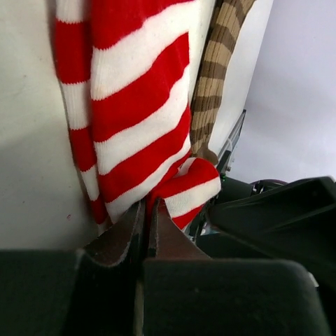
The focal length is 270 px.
> Tell me how far into the scene the brown-and-tan sock seen at (214, 77) sits, measured from the camera. Give it in cm. Reply in plain English.
From the viewpoint of this photo, the brown-and-tan sock seen at (214, 77) is 20.5cm away.
> camera to point (14, 196) distance pls
Give it in cm. Reply in plain English.
From where the picture was taken, point (14, 196) is about 7.3cm away.
> camera to point (112, 176) distance pls
Give it in cm. Reply in plain English.
Point (112, 176) is at a depth of 10.2cm.
